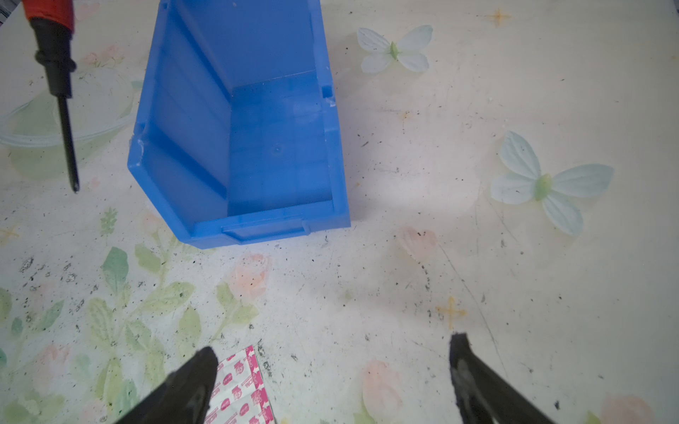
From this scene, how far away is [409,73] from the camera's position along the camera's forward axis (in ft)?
1.015

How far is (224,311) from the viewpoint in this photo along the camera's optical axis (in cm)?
24.2

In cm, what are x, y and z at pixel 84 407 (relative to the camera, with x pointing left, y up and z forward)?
(24.3, -16.8, 22.9)

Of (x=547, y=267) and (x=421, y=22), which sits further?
(x=421, y=22)

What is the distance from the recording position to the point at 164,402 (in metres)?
0.068

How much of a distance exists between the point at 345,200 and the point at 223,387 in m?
0.195

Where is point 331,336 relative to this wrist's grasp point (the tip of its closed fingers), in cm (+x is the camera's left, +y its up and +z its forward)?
(0.1, -4.9, 12.9)

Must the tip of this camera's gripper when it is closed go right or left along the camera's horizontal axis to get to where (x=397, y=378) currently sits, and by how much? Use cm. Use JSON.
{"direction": "right", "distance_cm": 5.7}

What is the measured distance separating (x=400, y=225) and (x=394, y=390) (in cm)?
14.0

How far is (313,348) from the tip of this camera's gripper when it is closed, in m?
0.142

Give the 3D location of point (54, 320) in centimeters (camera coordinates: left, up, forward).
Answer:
(30.9, -10.0, 26.1)

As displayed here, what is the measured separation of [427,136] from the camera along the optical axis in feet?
0.909

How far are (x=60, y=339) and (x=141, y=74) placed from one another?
355mm

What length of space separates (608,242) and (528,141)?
0.116 m

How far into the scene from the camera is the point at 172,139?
0.662 ft

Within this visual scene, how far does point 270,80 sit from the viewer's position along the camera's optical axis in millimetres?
328

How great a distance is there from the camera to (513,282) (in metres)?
0.219

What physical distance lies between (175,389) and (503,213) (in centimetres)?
28.2

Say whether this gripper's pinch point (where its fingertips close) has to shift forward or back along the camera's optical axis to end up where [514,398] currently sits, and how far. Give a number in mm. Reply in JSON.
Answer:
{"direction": "back", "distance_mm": 31}

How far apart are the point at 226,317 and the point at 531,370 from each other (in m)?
0.278

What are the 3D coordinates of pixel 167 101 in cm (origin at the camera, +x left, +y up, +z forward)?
(14.3, 9.8, 20.4)

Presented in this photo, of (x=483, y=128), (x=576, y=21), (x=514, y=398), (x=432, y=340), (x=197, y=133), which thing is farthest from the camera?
(x=576, y=21)

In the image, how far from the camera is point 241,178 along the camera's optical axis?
0.287m

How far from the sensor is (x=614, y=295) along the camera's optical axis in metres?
0.207

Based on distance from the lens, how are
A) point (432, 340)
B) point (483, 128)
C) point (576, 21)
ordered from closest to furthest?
point (432, 340) < point (483, 128) < point (576, 21)

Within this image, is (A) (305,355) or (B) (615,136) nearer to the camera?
(A) (305,355)
